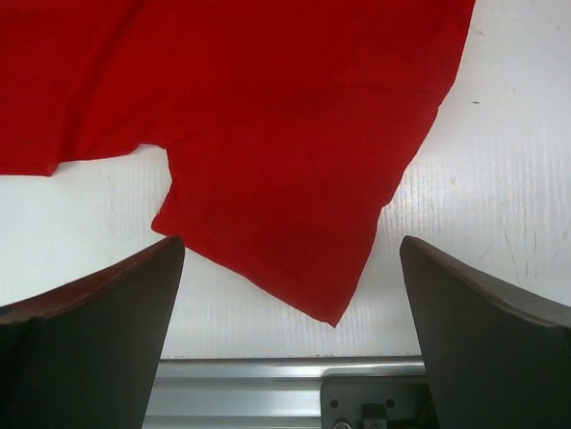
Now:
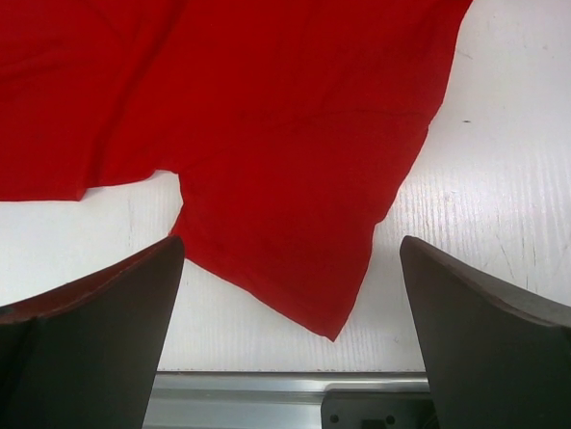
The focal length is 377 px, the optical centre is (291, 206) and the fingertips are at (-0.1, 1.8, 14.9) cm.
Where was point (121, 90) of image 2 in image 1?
[99, 51]
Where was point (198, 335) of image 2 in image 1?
[189, 321]
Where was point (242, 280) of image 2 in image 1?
[237, 264]
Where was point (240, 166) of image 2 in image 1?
[236, 142]
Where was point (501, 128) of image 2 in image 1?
[510, 111]
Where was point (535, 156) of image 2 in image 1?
[542, 141]
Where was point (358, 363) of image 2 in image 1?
[358, 348]
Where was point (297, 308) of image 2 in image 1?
[296, 294]
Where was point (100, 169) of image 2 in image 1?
[75, 141]
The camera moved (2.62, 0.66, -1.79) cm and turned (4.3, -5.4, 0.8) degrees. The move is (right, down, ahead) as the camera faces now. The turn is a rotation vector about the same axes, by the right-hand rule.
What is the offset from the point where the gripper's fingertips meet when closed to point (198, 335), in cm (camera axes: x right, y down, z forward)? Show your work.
Match in image 1: (189, 321)
Lens distortion: small
Without the rotation = (189, 321) rotated by (-4.3, 5.4, -0.8) degrees = (226, 351)
Shift in x = 226 - 198 = 28 px
Pixels from centre = 226 - 291 = -65 px
Depth = (focal length * move right - pixels from centre * move ahead) / shift = (377 * 2.62 - (-65) * (-1.79)) / 28 = (987.74 - 116.35) / 28 = 871.39 / 28 = 31.1 cm
Right of the camera = (x - centre x) * depth / focal length = (198 - 291) * 31.1 / 377 = -7.7 cm
Down from the camera = (y - centre y) * depth / focal length = (335 - 206) * 31.1 / 377 = 10.6 cm
From the fingertips = (right, down, depth) - fingertips = (-7.7, 10.6, 31.1) - (-0.1, 1.8, 14.9) = (-7.6, 8.8, 16.2) cm
Would the fingertips close on that exact spot? no
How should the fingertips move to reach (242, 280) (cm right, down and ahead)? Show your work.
Match in image 1: (237, 264)
Lens distortion: small
Without the rotation = (237, 264) rotated by (-4.3, 5.4, -0.8) degrees = (273, 293)
Shift in x = 273 - 242 = 31 px
Pixels from centre = 273 - 291 = -18 px
Depth = (focal length * move right - pixels from centre * move ahead) / shift = (377 * 2.62 - (-18) * (-1.79)) / 31 = (987.74 - 32.22) / 31 = 955.52 / 31 = 30.8 cm
Right of the camera = (x - centre x) * depth / focal length = (242 - 291) * 30.8 / 377 = -4.0 cm
Down from the camera = (y - centre y) * depth / focal length = (280 - 206) * 30.8 / 377 = 6.0 cm
From the fingertips = (right, down, depth) - fingertips = (-4.0, 6.0, 30.8) - (-0.1, 1.8, 14.9) = (-3.9, 4.2, 15.9) cm
Would the fingertips close on that exact spot? no
